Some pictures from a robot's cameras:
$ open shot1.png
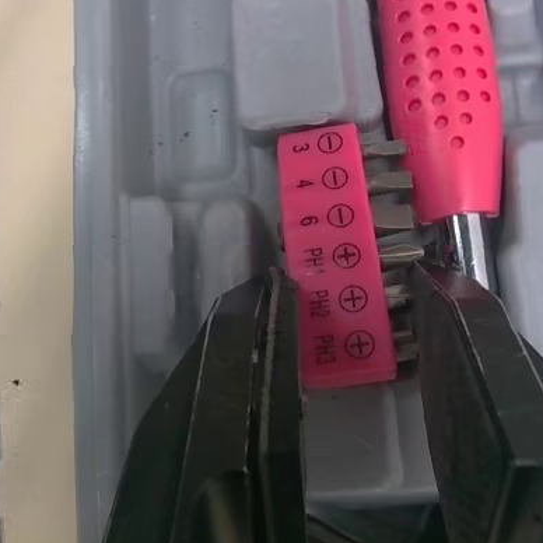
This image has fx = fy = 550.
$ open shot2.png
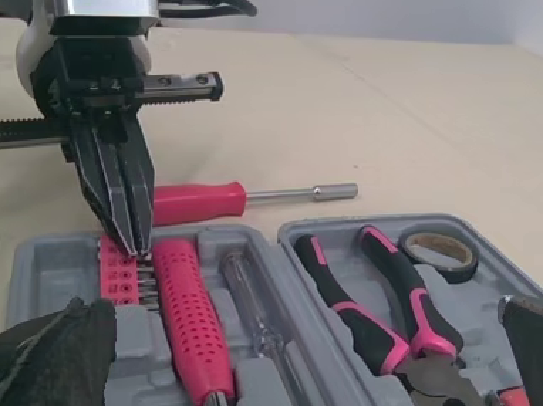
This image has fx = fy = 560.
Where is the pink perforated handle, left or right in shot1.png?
Right.
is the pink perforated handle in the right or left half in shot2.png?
Left.
